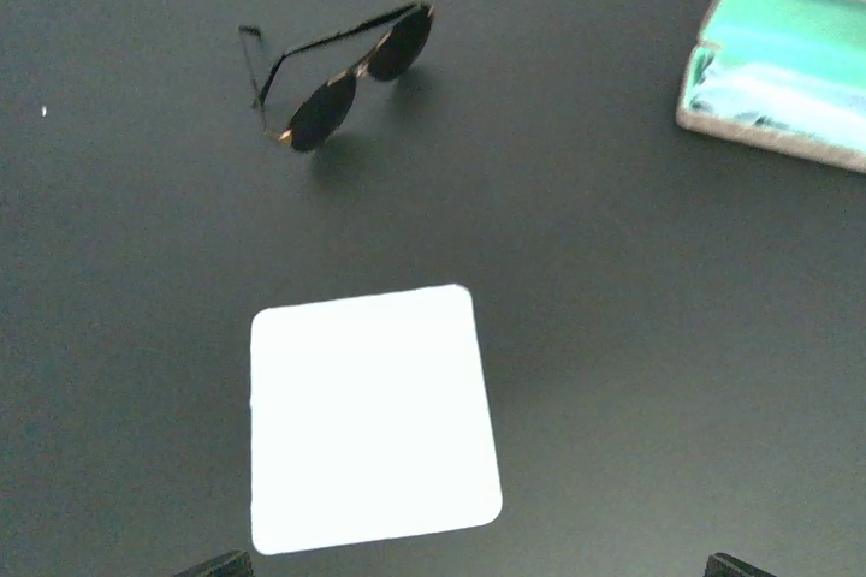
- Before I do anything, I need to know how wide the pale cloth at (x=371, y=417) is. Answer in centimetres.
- Approximately 13.6 cm.
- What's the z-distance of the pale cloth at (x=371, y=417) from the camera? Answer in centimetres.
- About 29.9 cm from the camera.
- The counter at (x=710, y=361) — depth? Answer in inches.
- Somewhere near 12.3 in.
